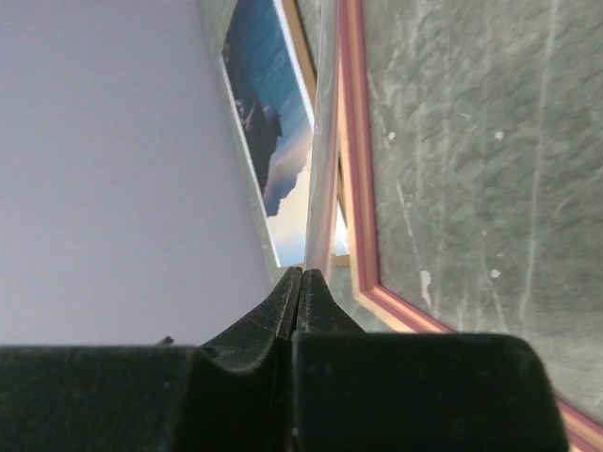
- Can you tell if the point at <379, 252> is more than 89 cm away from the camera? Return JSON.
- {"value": false}
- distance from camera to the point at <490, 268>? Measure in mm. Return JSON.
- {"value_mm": 279}
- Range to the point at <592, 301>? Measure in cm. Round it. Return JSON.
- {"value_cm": 22}
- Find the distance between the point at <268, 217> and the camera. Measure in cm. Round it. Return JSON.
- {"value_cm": 71}
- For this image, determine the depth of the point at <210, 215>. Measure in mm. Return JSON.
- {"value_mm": 817}
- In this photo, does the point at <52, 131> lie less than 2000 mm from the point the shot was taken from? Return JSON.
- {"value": true}
